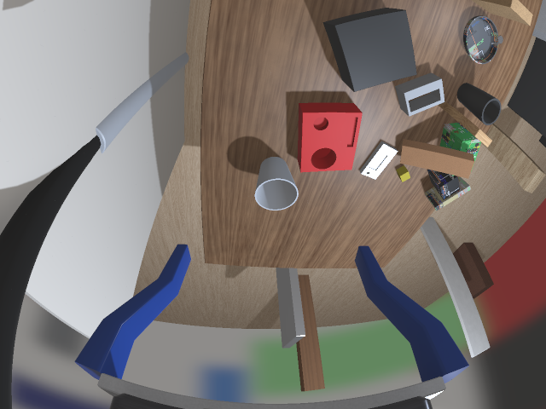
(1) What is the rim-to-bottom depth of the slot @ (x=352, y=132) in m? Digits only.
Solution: 0.006
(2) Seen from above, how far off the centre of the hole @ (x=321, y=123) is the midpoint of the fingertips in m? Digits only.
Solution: 0.144
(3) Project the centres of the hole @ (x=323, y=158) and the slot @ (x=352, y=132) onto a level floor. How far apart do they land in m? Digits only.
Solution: 0.083
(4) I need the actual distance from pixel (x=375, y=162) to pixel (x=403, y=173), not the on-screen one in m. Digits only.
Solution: 0.089
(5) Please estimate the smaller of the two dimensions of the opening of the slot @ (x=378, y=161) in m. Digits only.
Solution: 0.026
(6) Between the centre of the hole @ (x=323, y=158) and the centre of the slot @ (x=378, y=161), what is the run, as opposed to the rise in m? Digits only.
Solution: 0.157
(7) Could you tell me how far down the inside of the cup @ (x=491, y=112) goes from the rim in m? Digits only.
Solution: 0.098
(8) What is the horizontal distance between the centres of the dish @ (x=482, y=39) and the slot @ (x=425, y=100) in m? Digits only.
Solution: 0.223
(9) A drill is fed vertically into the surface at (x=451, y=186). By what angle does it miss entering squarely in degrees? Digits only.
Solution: 1
